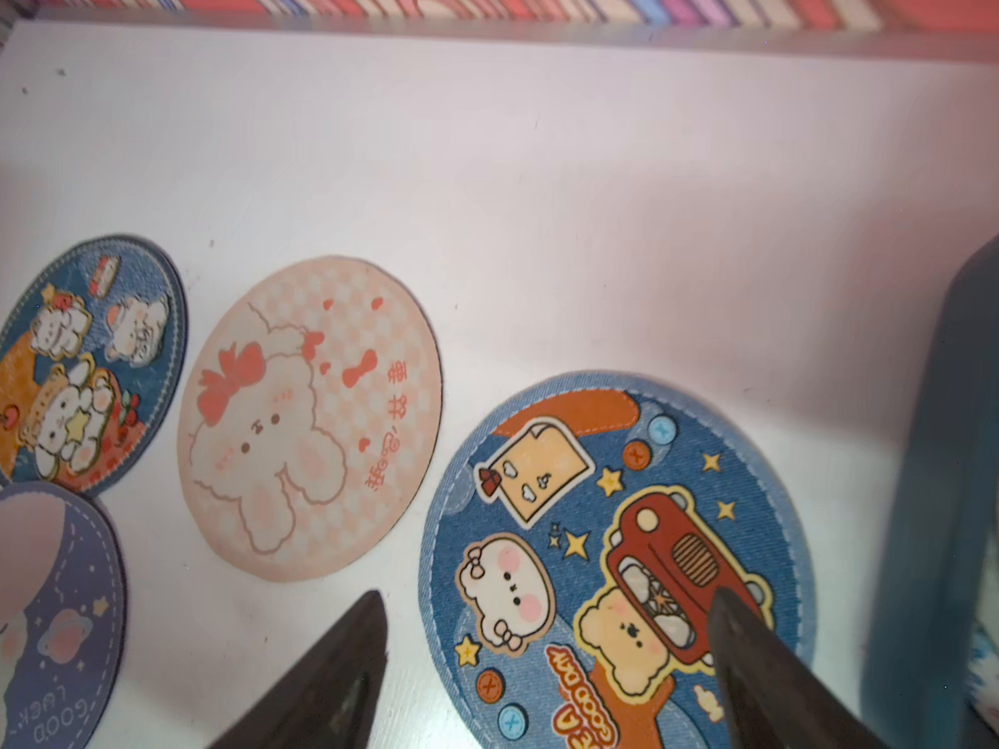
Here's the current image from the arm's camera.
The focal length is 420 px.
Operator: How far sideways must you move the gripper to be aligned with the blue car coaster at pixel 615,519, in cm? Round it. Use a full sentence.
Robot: Taken left-right from the claw, the blue car coaster at pixel 615,519 is located 3 cm right.
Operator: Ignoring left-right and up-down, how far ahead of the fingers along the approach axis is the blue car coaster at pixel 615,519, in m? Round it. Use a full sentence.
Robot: Only counting the approach direction, the blue car coaster at pixel 615,519 is forward of the fingertip plane by 0.09 m.
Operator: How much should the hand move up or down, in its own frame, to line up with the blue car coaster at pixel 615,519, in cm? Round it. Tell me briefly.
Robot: It's 6 cm down in the gripper's frame.
